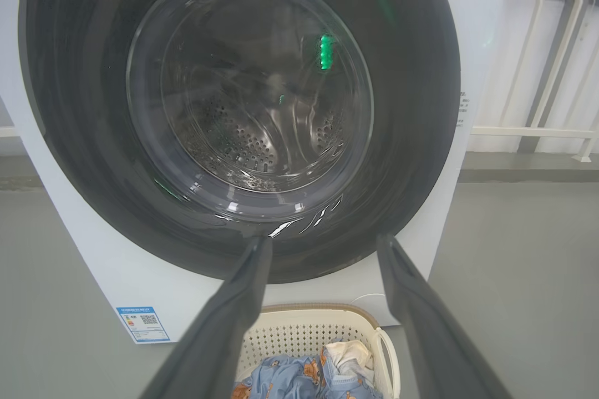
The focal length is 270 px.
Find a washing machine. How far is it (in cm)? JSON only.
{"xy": [308, 157], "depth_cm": 41.0}
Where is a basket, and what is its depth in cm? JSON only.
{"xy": [293, 328], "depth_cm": 49.2}
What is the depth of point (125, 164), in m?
0.33
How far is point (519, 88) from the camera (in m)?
1.18
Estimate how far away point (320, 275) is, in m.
0.41
